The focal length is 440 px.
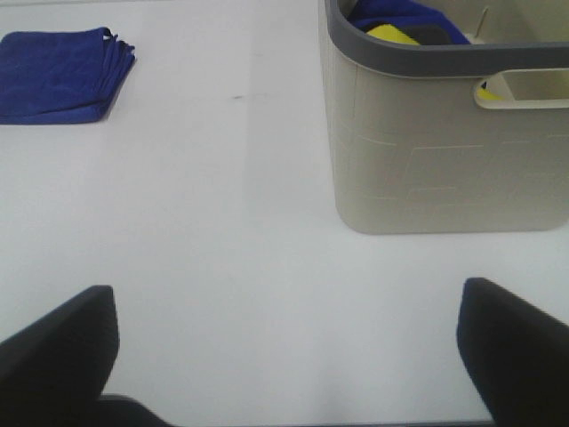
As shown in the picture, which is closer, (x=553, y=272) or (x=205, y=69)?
(x=553, y=272)

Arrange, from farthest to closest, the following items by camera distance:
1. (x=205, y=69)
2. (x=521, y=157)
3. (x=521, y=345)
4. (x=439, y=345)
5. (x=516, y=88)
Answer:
(x=205, y=69)
(x=516, y=88)
(x=439, y=345)
(x=521, y=157)
(x=521, y=345)

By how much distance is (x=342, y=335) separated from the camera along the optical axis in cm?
36.1

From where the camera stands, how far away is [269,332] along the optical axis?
364 mm

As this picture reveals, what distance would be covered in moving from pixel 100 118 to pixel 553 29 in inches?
19.67

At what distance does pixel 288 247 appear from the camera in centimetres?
41.2

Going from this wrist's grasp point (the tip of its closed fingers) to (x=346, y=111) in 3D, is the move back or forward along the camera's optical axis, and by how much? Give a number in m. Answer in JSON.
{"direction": "forward", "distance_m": 0.186}

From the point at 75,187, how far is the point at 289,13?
0.39 m

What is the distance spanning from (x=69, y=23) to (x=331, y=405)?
0.61 meters

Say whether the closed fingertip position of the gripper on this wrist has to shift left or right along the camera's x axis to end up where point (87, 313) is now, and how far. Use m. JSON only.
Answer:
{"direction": "left", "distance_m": 0.045}

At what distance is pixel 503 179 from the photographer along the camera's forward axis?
13.36 inches

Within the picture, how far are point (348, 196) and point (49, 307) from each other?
0.888 feet

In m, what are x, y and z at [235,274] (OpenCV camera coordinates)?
(-0.044, 0.068, 0.396)

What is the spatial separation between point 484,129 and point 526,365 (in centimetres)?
22.8

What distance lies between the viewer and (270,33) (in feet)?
2.04

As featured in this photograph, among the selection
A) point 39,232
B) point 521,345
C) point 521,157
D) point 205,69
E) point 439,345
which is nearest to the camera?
point 521,345

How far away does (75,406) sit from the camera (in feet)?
0.32

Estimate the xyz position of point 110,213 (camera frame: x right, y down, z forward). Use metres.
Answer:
(-0.171, 0.015, 0.439)

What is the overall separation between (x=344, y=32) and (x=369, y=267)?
0.22m

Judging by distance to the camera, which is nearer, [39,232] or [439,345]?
[439,345]

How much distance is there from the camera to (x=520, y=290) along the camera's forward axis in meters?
0.38

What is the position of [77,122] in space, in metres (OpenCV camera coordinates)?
(-0.238, -0.087, 0.516)

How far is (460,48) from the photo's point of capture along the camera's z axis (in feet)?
0.78

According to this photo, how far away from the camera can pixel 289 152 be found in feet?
1.59

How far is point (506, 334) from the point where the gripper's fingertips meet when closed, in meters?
0.05

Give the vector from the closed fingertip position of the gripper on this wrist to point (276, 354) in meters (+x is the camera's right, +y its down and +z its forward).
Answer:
(-0.006, 0.093, 0.233)
